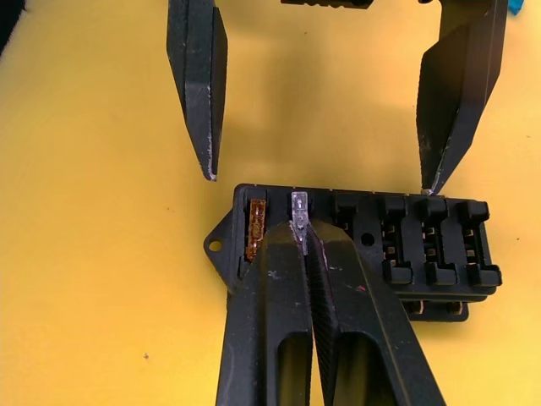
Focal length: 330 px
1. What is the depth value of the grey fuse seen at (298,206)? Measure in inches. Just the number.
4.1
2. Depth estimate for the surface at (385,230), please. Measure in inches. Just the number.
4.6
3. Distance of the surface at (152,161) from the lens? Measure in inches. Just the number.
5.6
